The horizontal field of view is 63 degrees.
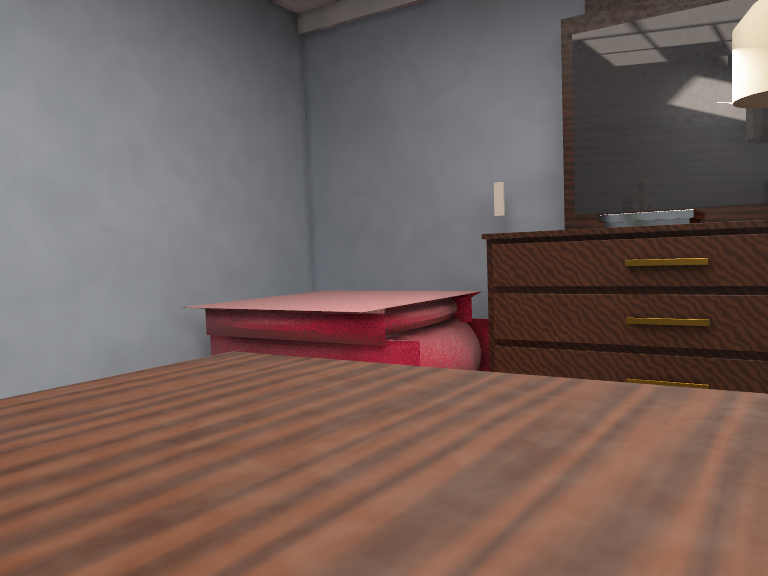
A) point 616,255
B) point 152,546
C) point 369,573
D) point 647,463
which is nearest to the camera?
point 369,573

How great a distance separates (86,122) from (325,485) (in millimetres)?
3776

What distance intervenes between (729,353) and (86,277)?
3429 mm

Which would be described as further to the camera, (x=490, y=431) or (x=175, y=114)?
(x=175, y=114)

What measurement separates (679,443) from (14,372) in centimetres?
356.2

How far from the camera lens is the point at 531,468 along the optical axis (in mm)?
469

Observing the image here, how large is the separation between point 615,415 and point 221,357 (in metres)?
0.666

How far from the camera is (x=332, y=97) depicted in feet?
16.828

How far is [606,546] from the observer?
34.4cm

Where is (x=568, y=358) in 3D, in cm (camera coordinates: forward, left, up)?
(320.9, -95.3, -36.4)

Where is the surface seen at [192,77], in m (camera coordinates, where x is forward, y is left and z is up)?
(4.285, 1.321, 1.452)

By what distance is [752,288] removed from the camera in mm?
2761

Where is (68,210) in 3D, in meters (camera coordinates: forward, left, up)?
(3.543, 1.799, 0.442)

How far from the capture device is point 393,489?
1.435 ft

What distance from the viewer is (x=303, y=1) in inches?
195.32

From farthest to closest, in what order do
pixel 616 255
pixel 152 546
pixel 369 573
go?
pixel 616 255
pixel 152 546
pixel 369 573

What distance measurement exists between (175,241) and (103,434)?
3.764 meters

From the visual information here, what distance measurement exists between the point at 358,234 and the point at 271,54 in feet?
5.199

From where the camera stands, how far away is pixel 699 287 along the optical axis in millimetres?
2875

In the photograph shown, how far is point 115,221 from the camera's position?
3.792 metres

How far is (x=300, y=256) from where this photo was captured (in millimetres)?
5245

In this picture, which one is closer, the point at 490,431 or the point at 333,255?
the point at 490,431

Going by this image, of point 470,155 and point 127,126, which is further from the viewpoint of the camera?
point 470,155
